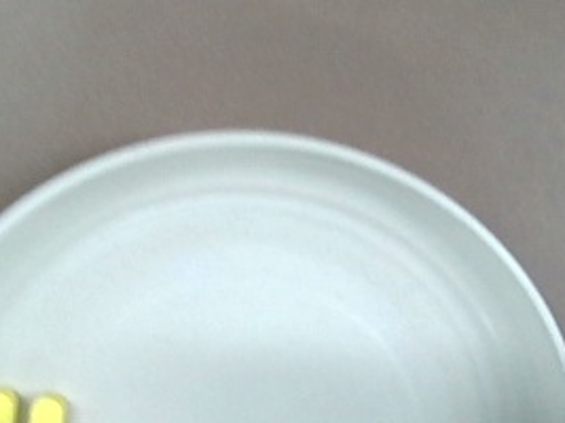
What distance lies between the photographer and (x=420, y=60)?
0.808ft

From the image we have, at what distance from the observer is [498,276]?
0.747 feet

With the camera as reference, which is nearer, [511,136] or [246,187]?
[246,187]

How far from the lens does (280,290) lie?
0.779ft

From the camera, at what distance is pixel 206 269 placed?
0.768 feet

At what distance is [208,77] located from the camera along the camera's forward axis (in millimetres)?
239

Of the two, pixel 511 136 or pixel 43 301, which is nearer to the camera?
pixel 43 301

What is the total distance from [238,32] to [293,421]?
114 millimetres

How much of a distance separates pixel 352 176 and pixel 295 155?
0.65 inches

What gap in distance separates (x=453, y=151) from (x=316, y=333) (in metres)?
0.067

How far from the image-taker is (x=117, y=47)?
23.6 centimetres

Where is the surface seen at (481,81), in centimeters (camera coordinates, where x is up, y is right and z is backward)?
(3.7, 5.8, -24.9)

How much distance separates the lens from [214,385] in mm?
236

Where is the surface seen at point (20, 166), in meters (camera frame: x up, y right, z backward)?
(0.013, -0.075, -0.234)

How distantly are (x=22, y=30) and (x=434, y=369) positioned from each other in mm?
152

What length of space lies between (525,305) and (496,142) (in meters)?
0.051

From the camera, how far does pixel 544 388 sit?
0.232 metres

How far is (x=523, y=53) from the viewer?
9.84 inches

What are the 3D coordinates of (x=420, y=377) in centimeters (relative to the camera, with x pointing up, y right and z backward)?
(-4.9, 4.1, -24.1)

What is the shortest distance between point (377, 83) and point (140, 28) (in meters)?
0.069
